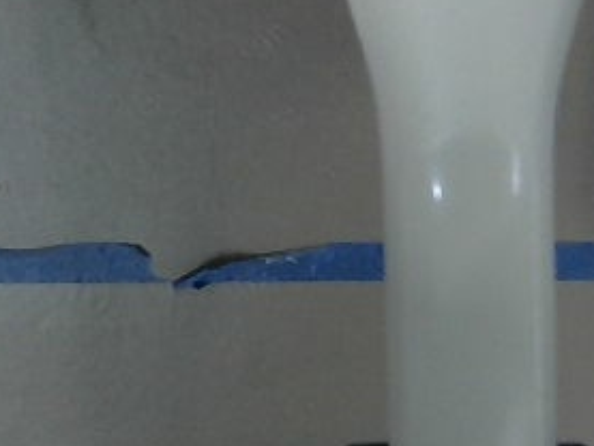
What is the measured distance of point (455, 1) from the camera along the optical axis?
0.116m

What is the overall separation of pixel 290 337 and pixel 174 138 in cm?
5.5

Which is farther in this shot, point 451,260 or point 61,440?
point 61,440

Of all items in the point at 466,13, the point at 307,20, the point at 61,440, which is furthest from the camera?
the point at 61,440

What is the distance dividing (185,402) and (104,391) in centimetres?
1.9

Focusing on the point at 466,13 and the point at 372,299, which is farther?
the point at 372,299

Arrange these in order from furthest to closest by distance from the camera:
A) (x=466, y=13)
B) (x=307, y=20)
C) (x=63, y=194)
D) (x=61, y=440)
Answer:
(x=61, y=440)
(x=63, y=194)
(x=307, y=20)
(x=466, y=13)

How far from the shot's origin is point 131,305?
232 millimetres

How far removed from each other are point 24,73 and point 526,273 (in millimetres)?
126

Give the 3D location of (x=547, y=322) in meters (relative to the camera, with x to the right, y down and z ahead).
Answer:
(0.032, 0.013, 0.126)

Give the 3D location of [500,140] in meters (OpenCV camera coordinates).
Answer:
(0.025, -0.010, 0.120)

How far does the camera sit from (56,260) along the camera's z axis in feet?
0.748

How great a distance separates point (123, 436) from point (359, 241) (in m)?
0.077

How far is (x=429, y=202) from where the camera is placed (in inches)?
4.88

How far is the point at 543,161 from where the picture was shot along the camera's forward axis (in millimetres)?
123

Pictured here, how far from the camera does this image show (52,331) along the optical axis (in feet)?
0.775

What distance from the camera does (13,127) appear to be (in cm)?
21.4

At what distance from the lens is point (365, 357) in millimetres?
236

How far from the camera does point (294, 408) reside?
243 mm

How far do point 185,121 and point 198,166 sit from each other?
1.0 centimetres

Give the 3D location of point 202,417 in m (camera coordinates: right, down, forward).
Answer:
(-0.022, 0.046, 0.245)

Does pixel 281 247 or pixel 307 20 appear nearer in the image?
pixel 307 20
